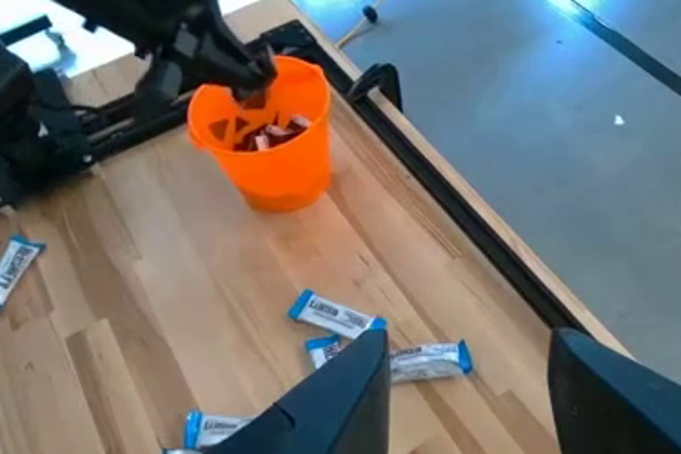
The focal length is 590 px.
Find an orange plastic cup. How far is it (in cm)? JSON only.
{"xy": [278, 177], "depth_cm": 61.5}
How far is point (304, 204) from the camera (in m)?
0.674
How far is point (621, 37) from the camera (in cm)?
217.1
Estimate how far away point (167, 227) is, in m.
0.669
